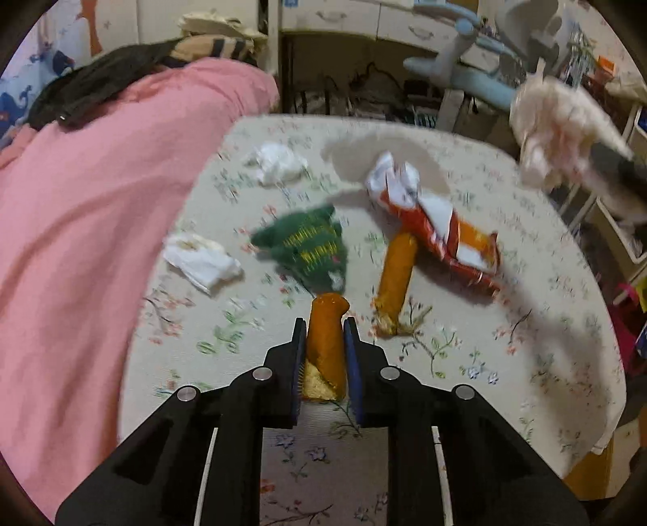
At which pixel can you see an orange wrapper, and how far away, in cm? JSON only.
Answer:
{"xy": [326, 344], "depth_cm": 10.8}

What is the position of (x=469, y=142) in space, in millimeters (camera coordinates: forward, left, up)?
(343, -259, 212)

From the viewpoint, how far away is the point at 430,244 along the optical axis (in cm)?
15.3

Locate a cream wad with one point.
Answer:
[554,130]

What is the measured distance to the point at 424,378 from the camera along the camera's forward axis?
0.409 ft

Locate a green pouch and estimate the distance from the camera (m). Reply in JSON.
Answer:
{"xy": [309, 247], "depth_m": 0.148}

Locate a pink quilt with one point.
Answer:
(81, 243)

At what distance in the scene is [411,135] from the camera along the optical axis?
1.059 feet

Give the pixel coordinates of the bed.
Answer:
[74, 270]

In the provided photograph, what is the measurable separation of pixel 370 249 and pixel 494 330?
0.372 ft

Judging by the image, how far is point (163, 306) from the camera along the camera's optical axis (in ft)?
0.447

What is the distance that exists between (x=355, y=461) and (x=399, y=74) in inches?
70.14

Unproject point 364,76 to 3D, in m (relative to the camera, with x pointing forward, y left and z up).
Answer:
(1.179, -0.257, 1.126)

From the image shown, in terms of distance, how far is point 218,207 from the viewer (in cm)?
19.6

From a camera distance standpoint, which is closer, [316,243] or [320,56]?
[316,243]

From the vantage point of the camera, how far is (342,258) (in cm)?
15.2

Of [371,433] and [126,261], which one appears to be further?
[126,261]

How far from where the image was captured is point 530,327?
14.5cm

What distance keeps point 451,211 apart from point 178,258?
7.52 inches

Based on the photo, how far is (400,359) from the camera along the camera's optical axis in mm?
132

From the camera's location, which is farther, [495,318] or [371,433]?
[495,318]

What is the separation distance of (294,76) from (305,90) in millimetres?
199

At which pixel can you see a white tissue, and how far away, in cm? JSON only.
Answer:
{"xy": [200, 263], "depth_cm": 15.7}
